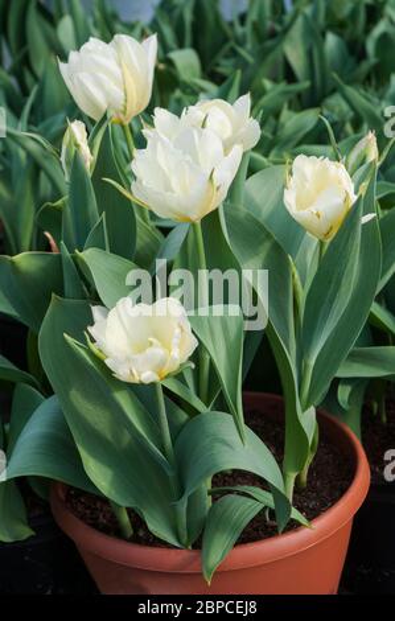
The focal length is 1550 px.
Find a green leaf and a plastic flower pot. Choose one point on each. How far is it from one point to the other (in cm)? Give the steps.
Green leaf: pixel (106, 423), depth: about 109.8 cm
Plastic flower pot: pixel (245, 562), depth: about 111.7 cm
Offset across the image: about 14.1 cm
Depth offset = 111.7 - 109.8 = 1.9 cm
Total distance = sqrt(offset across the image^2 + depth offset^2) = sqrt(14.1^2 + 1.9^2) = 14.2 cm
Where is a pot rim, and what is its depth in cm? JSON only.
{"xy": [238, 551], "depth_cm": 111.4}
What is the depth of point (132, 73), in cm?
113.0
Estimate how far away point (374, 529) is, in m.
1.31
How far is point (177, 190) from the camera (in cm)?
99.5
